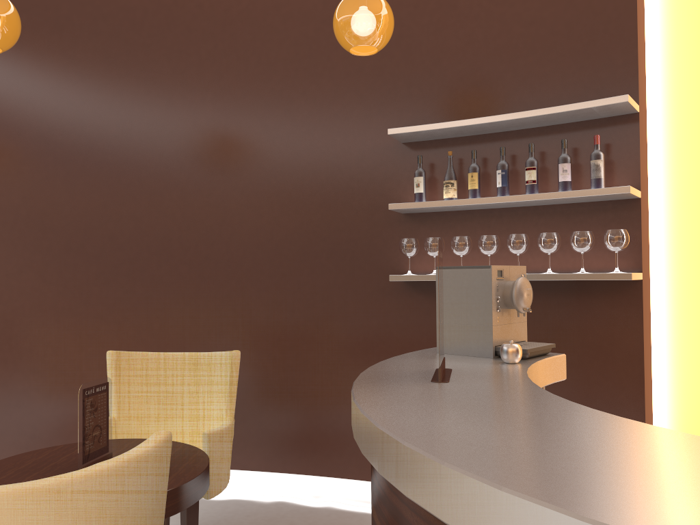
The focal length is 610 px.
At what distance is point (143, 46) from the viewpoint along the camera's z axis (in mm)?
4283

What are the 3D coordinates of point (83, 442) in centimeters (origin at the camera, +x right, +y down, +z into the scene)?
(-99, 67, 224)

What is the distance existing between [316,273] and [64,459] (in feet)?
6.39

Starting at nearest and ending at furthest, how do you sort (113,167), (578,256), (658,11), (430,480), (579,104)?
(430,480)
(579,104)
(578,256)
(658,11)
(113,167)

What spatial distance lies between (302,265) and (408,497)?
2.99m

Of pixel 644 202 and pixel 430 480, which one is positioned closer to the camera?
pixel 430 480

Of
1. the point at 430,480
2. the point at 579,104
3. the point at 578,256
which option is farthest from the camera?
the point at 578,256

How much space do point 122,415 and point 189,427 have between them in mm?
360

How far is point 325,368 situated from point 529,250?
1.50 metres

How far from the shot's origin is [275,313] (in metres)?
4.07

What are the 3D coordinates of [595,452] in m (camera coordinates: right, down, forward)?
(0.42, 0.32, 1.03)

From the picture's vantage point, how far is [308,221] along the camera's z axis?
4020 millimetres

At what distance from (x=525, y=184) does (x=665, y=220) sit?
3.64 ft

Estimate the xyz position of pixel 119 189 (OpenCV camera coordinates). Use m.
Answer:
(-1.62, -0.52, 4.28)

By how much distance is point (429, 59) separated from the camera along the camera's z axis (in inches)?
148

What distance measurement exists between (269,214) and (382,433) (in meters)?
3.02

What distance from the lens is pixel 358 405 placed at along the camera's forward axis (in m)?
1.43

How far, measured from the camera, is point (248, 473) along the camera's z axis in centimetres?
419

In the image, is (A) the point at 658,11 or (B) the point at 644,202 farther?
(A) the point at 658,11

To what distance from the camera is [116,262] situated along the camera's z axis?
427 centimetres

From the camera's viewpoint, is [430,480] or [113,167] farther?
[113,167]

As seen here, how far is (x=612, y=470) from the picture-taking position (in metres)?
0.94

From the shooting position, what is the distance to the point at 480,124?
3.37 m
